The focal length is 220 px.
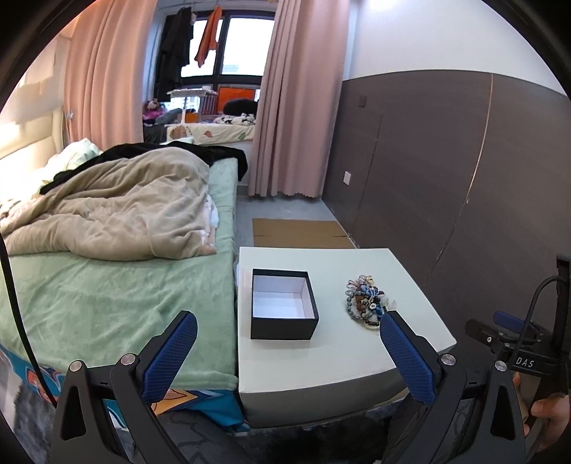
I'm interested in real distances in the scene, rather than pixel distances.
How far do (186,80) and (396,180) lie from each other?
263.3 cm

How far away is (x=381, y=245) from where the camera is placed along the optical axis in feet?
3.90

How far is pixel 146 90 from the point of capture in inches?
66.43

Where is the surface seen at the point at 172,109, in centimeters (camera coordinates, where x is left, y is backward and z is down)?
(134.9, -194.0, -163.5)

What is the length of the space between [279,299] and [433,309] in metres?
0.36

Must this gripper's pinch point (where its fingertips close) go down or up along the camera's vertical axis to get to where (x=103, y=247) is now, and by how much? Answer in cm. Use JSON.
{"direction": "up", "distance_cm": 3.7}

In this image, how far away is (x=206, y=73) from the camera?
1920 mm

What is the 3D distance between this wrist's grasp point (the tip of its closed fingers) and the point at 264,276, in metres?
0.28

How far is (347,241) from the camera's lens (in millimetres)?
1511

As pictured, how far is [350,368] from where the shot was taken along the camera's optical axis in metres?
0.31

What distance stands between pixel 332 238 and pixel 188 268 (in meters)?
1.20

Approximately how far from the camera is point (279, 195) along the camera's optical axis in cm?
205.2

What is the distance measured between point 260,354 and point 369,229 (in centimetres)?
117.2

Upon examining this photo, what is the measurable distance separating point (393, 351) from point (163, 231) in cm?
50.4

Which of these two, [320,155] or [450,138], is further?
[320,155]

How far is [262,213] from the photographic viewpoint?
1.71 m

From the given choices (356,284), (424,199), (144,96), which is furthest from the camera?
(144,96)

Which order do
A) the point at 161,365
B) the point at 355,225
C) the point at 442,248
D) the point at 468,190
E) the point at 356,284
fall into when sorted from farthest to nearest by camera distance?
1. the point at 355,225
2. the point at 442,248
3. the point at 468,190
4. the point at 356,284
5. the point at 161,365

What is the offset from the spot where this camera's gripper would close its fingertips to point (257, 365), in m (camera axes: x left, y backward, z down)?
(0.046, -0.168, 0.143)

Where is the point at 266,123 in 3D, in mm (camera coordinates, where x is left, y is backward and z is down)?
(166, -1507, -971)

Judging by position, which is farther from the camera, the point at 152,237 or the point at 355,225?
the point at 355,225

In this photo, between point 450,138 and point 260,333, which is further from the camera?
point 450,138

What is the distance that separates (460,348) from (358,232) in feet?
3.30

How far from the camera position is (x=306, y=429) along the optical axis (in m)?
0.51

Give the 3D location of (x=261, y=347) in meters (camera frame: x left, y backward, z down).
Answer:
(0.042, -0.327, 0.160)

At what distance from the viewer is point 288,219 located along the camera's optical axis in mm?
1685

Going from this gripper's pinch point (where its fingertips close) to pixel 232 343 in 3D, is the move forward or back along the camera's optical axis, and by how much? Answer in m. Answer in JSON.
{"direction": "forward", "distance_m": 0.203}
